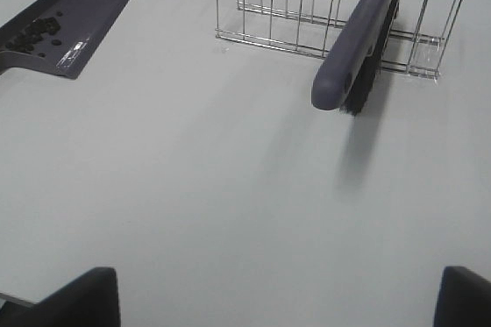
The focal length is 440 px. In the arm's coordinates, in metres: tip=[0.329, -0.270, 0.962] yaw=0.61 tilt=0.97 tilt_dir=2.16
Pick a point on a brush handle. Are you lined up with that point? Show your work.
Brush handle: at (357, 40)
Going straight down, the gripper lands: below the image
Gap right in the image ≈ 0.080 m
Gap up in the image ≈ 0.282 m
Image right, in the arm's axes = (cos(yaw), sin(yaw)) = (cos(0.61), sin(0.61)) = (0.820, 0.573)
Image up, in the arm's axes = (-sin(yaw), cos(yaw)) = (-0.573, 0.820)
Move = gap right × image right + gap up × image up = 0.080 × (0.820, 0.573) + 0.282 × (-0.573, 0.820) = (-0.096, 0.277) m
New position = tip + move = (0.329, -0.270) + (-0.096, 0.277) = (0.233, 0.007) m
Distance to move = √((-0.096)² + 0.277²) = 0.293 m
Lined up (within 0.02 m)? 0.293 ≥ 0.02, so no
